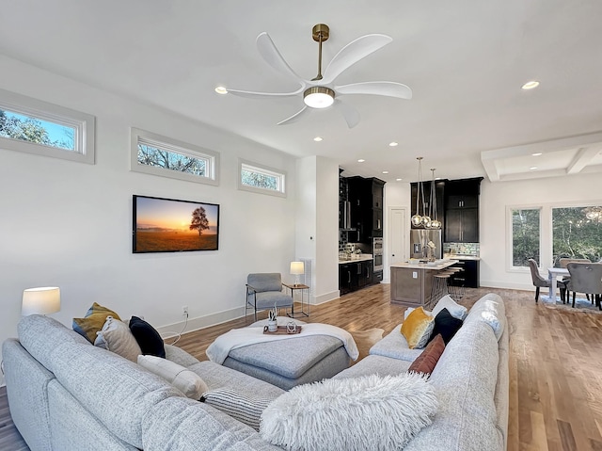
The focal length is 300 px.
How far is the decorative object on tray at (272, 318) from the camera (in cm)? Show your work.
Opposite edges: (274, 305), (275, 331)
Physical span ≈ 26.5 cm
Apparent span = √((275 - 274)² + (331 - 305)²) = 26 px
Depth = focal length · physical span / apparent span = 300 · 26.5 / 26 = 305.8 cm
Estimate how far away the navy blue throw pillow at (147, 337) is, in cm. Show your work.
Opposite edges: (137, 316), (157, 357)
Physical span ≈ 32.3 cm
Apparent span = √((157 - 137)² + (357 - 316)²) = 46 px
Depth = focal length · physical span / apparent span = 300 · 32.3 / 46 = 210.7 cm
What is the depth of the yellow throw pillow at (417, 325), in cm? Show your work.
Opposite edges: (417, 307), (417, 349)
Physical span ≈ 36.6 cm
Apparent span = 349 - 307 = 42 px
Depth = focal length · physical span / apparent span = 300 · 36.6 / 42 = 261.4 cm
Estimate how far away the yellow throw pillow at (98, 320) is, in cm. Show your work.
Opposite edges: (80, 334), (109, 308)
Physical span ≈ 26.2 cm
Apparent span = √((109 - 80)² + (334 - 308)²) = 39 px
Depth = focal length · physical span / apparent span = 300 · 26.2 / 39 = 201.5 cm
